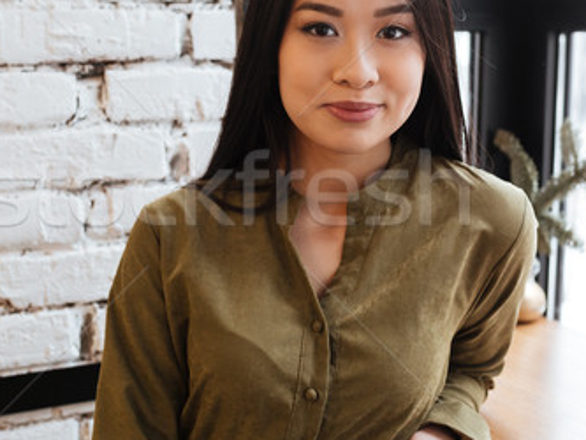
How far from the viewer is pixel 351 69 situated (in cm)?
95

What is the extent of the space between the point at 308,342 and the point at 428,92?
0.32 m

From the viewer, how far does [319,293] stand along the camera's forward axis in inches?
40.0

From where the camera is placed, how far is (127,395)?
98cm

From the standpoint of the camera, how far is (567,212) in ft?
5.60

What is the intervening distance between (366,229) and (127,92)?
432mm

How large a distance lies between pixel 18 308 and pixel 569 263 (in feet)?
3.14

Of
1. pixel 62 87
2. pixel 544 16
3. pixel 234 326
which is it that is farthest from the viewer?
pixel 544 16

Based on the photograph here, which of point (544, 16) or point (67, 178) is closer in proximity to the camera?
point (67, 178)

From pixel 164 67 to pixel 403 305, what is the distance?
514mm

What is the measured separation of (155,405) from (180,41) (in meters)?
0.54

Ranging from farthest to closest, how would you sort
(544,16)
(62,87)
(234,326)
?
(544,16) → (62,87) → (234,326)

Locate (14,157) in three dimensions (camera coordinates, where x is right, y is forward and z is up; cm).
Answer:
(-36, 122, 8)

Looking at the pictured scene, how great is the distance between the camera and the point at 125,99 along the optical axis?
128 cm

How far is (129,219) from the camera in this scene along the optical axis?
51.5 inches

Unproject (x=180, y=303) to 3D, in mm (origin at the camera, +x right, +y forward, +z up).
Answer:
(-117, 987, -87)

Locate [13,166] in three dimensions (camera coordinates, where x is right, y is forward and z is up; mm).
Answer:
(-364, 1218, 70)

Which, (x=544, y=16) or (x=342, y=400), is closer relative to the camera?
(x=342, y=400)

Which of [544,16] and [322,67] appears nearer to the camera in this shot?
[322,67]

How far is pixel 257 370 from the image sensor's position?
95cm

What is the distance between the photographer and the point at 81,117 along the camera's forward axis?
1.26 metres

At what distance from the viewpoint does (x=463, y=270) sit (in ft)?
3.41

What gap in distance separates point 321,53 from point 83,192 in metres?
0.46
